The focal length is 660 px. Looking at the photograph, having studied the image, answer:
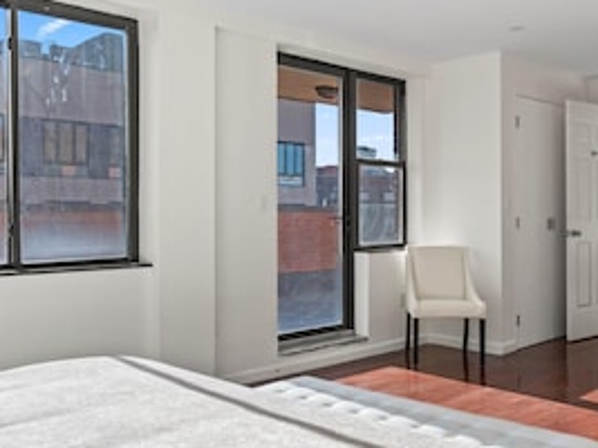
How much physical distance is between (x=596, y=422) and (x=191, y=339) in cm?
241

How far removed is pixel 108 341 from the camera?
152 inches

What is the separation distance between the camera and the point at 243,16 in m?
4.42

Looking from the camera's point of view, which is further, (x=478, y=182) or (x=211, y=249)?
(x=478, y=182)

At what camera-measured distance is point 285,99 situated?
16.9 ft

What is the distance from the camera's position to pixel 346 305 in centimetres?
556

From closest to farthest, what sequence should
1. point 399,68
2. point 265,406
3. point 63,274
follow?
point 265,406
point 63,274
point 399,68

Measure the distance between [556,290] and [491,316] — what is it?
1026 mm

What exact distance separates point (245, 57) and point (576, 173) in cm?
329

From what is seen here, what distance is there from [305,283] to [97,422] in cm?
353

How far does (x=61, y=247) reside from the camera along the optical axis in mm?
3873

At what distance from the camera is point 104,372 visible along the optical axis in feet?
7.72

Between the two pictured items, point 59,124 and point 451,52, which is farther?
point 451,52

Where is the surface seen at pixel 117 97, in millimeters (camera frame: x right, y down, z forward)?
(-1132, -796, 4087)

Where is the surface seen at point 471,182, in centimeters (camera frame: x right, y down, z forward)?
(148, -36, 562)

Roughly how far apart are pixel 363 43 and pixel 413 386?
2.63 meters

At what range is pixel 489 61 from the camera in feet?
17.9

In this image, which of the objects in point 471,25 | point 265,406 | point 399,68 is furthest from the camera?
point 399,68

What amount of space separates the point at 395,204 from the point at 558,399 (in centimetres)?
233

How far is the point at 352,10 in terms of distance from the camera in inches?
170

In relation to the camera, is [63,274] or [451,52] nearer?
[63,274]

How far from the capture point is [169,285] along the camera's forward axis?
4075 mm

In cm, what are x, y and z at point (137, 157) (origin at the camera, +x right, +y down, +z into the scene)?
(-101, -42, 413)
